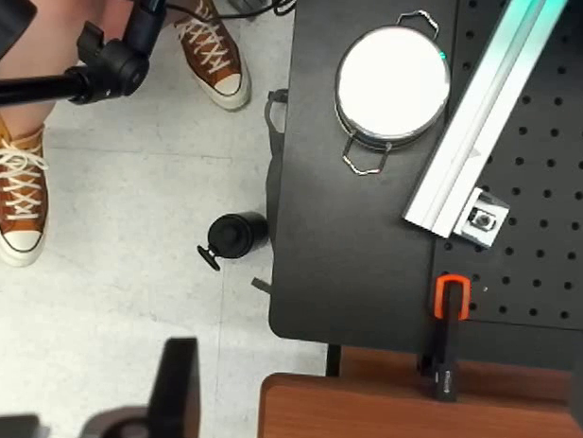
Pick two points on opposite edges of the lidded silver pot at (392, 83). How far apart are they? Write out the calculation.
True span ≈ 8.6 cm
Edge pixels: (348, 46), (424, 130)
Apparent span = √((424 - 348)² + (130 - 46)²) = 113 px
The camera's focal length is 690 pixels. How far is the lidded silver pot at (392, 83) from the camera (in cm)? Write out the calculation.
Distance = focal length · true span / apparent span = 690 · 8.6 / 113 = 52.5 cm
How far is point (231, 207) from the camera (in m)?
1.481
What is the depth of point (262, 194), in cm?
147.3
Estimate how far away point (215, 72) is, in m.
1.384
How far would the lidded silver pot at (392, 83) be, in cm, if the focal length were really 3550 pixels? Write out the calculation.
Distance = focal length · true span / apparent span = 3550 · 8.6 / 113 = 270.2 cm
